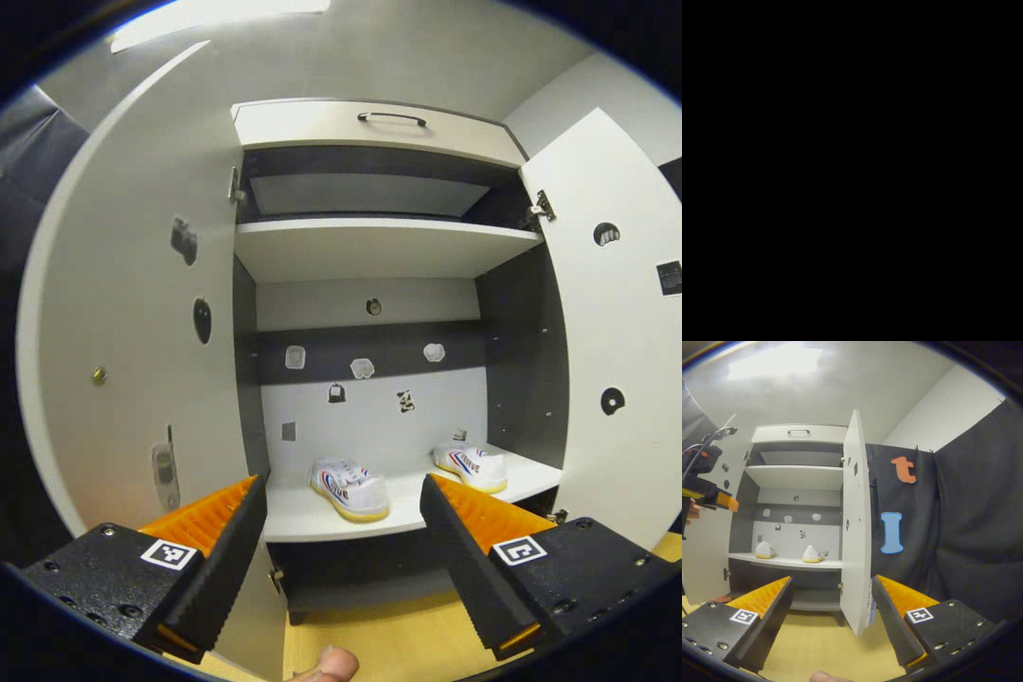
Depth reading at pixel (x=754, y=600)? Use centimetres. Return JSON.
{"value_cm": 7.8}
Looking at this photo, what's the depth of pixel (x=810, y=518)? Use centimetres. Return JSON.
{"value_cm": 83.8}
how much farther is pixel (x=803, y=402) compared to pixel (x=843, y=555)
Use centimetres. Return JSON.
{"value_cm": 84.6}
closest to cam between pixel (x=900, y=434) and pixel (x=850, y=497)? Return JSON.
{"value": "pixel (x=850, y=497)"}
Tell me the distance from the viewpoint to pixel (x=730, y=553). Use centimetres. Return JSON.
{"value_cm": 44.2}
What's the 3D distance pixel (x=810, y=518) to pixel (x=803, y=402)? Use centimetres. Return JSON.
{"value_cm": 171.5}
